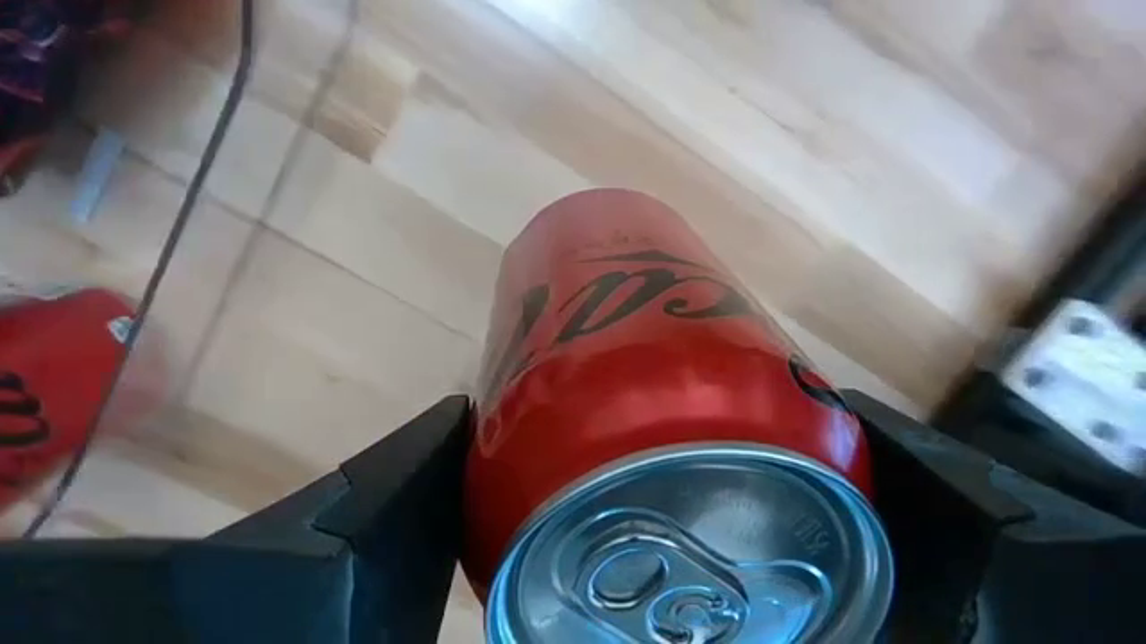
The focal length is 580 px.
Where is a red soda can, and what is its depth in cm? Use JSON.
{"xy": [674, 521], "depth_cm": 7.0}
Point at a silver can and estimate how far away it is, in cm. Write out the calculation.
Location: (709, 542)
Opposite edges: (514, 543), (889, 543)
Span in pixels = 889 - 514 = 375 px
Real span ≈ 4.7 cm
Depth = focal length × real span / span in pixels = 580 × 4.7 / 375 = 7.3 cm
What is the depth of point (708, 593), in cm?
7.4
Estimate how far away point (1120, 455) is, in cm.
27.5
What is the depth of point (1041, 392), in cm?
26.8
